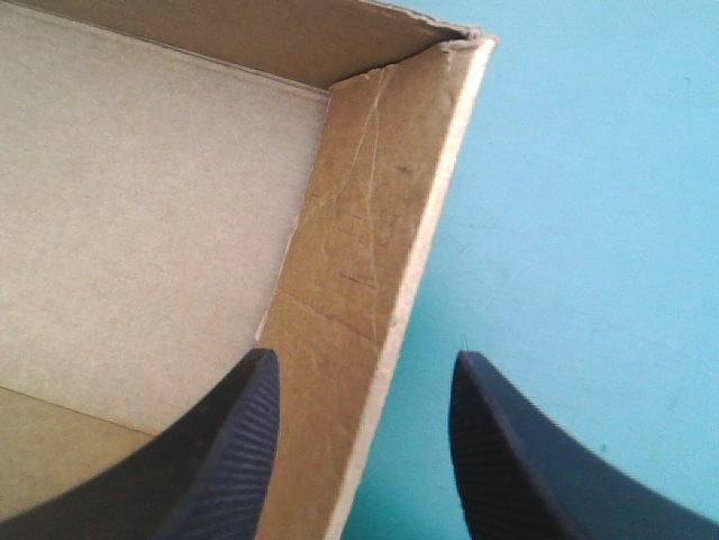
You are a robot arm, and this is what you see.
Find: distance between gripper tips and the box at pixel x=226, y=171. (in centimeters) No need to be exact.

16cm

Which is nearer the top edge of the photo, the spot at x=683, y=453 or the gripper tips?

the gripper tips

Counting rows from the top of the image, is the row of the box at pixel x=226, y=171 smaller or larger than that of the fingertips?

smaller

